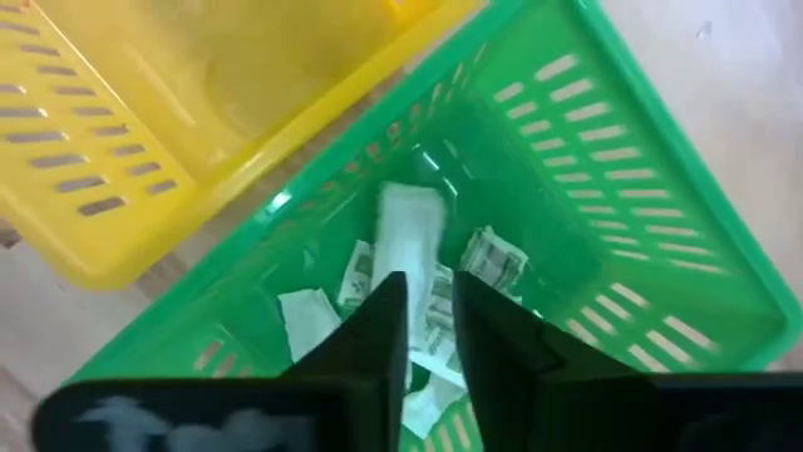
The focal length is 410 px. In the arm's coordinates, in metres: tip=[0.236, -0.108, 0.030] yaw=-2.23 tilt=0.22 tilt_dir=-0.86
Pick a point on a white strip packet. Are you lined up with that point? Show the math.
White strip packet: pixel (412, 226)
Spot straight below the gripper: (426, 264)
Offset right in the picture ≈ -0.005 m
Offset up in the picture ≈ 0.014 m
Picture right, in the arm's axes = (cos(yaw), sin(yaw)) = (cos(-2.23), sin(-2.23)) = (-0.612, -0.790)
Picture up, in the arm's axes = (-sin(yaw), cos(yaw)) = (0.790, -0.612)
Move = offset right * picture right + offset up * picture up = -0.005 * (-0.612, -0.790) + 0.014 * (0.790, -0.612) = (0.014, -0.005) m
Target = tip + move = (0.236, -0.108) + (0.014, -0.005) = (0.250, -0.113) m
Distance to move = sqrt(0.014^2 + (-0.005)^2) = 0.015 m
Lined up (within 0.02 m)? 0.015 < 0.02, so yes
